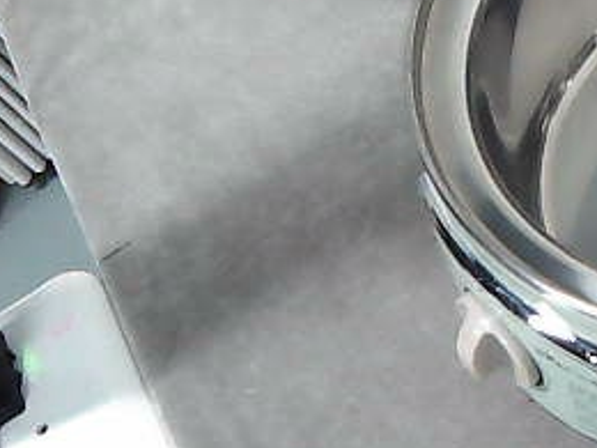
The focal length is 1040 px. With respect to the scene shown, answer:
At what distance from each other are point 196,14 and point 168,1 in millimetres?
26

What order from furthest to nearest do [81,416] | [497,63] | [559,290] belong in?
[81,416]
[497,63]
[559,290]

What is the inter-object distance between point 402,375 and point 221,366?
0.300ft

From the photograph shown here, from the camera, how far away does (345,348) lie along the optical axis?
0.464 m

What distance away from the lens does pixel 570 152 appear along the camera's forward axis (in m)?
0.413

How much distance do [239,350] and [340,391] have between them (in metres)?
0.059

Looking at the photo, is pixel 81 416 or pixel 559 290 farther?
pixel 81 416

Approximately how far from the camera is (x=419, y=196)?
0.491m

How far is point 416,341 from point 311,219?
0.304 ft

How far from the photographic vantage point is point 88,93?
0.630 m

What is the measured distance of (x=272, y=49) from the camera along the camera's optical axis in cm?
58.5

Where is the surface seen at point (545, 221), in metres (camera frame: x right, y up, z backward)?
(0.097, 0.002, -0.402)

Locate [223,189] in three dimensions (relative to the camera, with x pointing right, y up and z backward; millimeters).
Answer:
(-37, 17, -546)

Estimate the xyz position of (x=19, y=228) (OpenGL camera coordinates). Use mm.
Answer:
(-434, -12, -1736)

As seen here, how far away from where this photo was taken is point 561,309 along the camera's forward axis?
28.4 centimetres

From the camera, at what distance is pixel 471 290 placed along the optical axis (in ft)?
1.070

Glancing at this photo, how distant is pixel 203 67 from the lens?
0.600m

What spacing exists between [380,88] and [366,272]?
0.107m

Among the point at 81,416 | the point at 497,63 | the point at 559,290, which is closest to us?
the point at 559,290

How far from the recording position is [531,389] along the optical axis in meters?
0.340

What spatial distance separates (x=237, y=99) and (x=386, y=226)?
0.428 ft
